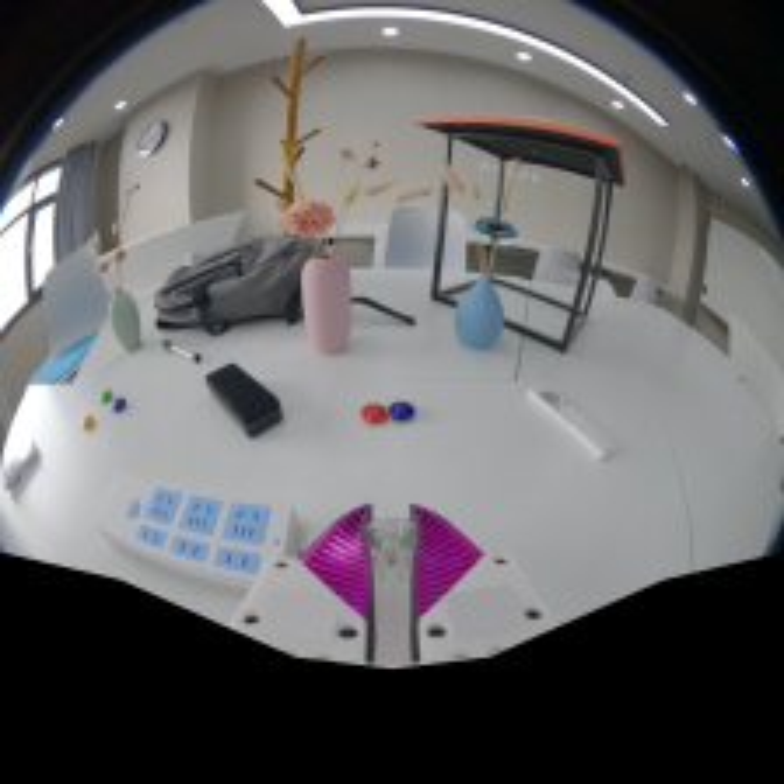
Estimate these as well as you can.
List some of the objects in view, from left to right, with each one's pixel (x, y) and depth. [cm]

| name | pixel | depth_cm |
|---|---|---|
| white power strip | [225, 540] | 19.1 |
| black rectangular case | [239, 393] | 34.3 |
| gray backpack | [260, 278] | 53.7 |
| wooden coat rack | [292, 145] | 79.4 |
| pink vase | [327, 278] | 41.8 |
| red ball | [372, 411] | 36.1 |
| blue ball | [404, 411] | 36.4 |
| blue vase | [481, 309] | 49.0 |
| white remote control | [582, 428] | 34.1 |

